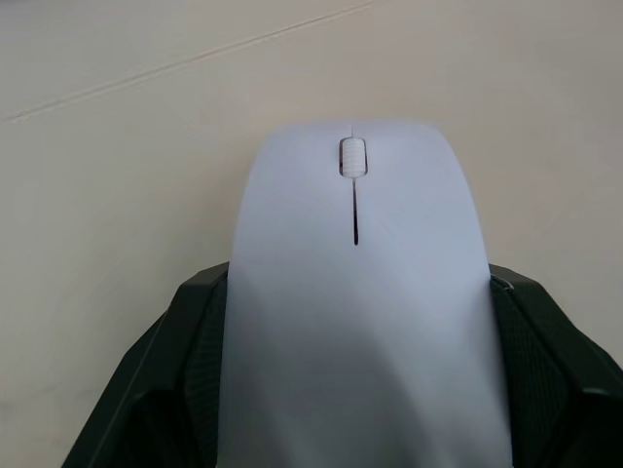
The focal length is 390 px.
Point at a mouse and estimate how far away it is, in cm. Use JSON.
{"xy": [362, 363], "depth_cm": 7.3}
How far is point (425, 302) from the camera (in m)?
0.08
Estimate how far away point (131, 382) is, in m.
0.06
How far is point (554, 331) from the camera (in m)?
0.07
